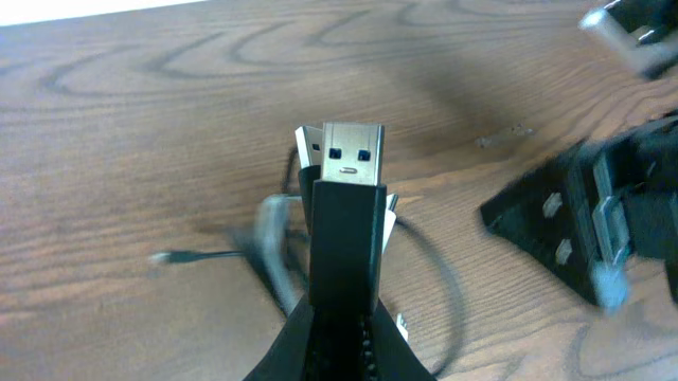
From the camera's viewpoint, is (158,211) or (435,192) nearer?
(158,211)

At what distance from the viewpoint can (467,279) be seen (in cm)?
35.4

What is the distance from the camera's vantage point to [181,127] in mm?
382

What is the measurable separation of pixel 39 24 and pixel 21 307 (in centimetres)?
33.6

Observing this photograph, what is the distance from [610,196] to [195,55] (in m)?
0.444

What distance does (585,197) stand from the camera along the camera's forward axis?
12.5 cm

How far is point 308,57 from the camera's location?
44.4 centimetres

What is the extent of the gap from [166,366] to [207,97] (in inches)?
11.11

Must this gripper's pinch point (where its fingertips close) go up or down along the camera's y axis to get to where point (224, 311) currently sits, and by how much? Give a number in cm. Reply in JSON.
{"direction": "down", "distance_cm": 7.7}

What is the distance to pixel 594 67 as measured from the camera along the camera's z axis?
505 mm

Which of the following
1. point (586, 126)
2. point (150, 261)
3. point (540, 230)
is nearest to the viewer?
point (540, 230)

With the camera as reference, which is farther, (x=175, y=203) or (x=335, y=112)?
(x=335, y=112)

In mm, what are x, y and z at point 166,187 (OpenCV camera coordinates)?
(-180, -3, 353)

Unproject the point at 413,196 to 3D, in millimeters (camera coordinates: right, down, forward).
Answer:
(80, 6, 384)

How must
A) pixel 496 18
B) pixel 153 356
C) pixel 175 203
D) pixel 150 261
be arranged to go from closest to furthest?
pixel 153 356 → pixel 150 261 → pixel 175 203 → pixel 496 18

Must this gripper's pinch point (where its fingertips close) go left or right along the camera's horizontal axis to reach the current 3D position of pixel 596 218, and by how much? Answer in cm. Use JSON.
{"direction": "right", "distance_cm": 9.5}

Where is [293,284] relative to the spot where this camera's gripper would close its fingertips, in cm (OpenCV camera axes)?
(-4.5, 5.6, 23.6)

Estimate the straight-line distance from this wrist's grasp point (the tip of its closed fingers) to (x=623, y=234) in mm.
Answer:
112

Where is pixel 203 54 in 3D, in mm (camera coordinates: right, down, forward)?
(-171, -170, 426)

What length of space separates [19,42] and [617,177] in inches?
22.68

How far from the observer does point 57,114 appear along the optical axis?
14.55 inches

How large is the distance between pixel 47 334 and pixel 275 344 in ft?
1.109

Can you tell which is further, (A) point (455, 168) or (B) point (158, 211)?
(A) point (455, 168)

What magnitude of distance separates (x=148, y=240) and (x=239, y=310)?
0.112 metres

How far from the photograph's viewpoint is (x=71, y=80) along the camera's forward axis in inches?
15.28

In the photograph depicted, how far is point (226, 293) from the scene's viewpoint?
32.0 cm

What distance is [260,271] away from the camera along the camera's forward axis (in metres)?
0.332
